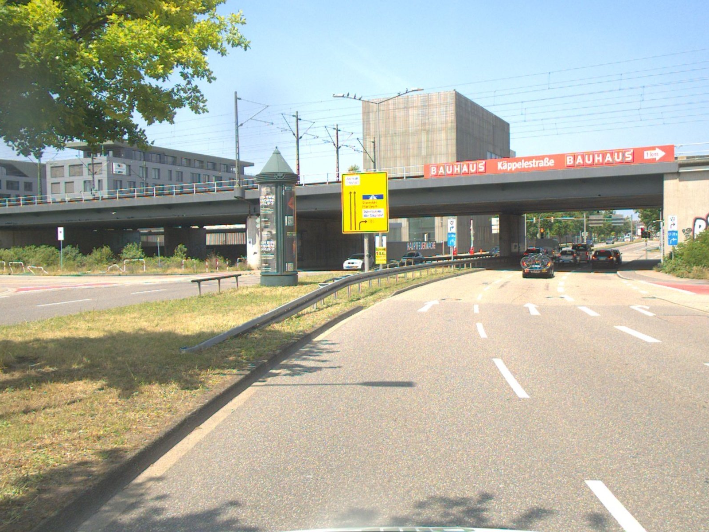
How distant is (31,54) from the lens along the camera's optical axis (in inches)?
268

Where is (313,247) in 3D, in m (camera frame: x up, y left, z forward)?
(1.89, 4.33, 75.61)

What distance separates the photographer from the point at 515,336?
13.9 m

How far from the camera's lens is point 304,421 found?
6.66 metres

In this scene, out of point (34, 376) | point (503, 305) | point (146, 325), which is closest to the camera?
point (34, 376)

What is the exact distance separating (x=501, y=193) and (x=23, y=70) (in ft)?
162

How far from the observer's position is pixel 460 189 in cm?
5549

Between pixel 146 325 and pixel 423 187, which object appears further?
pixel 423 187

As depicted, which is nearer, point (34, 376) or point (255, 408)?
point (255, 408)

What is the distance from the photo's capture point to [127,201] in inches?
2873

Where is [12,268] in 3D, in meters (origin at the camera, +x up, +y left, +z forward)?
(-0.22, 27.51, 58.60)

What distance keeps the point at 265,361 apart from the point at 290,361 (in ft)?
3.11

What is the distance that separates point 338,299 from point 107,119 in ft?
40.0

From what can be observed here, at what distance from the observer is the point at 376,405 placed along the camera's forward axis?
7390 mm

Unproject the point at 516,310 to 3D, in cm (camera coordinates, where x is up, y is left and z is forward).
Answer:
(-122, -464, 2039)

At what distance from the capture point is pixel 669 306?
2172 cm

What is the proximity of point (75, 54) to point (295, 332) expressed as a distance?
6.58m

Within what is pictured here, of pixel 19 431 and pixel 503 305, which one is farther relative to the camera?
pixel 503 305

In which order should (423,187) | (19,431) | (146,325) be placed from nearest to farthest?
(19,431) → (146,325) → (423,187)

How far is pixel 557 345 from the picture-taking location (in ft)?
41.0

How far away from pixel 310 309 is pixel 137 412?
11.9 m

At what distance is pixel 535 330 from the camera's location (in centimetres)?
1507

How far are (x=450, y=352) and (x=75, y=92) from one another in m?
6.69
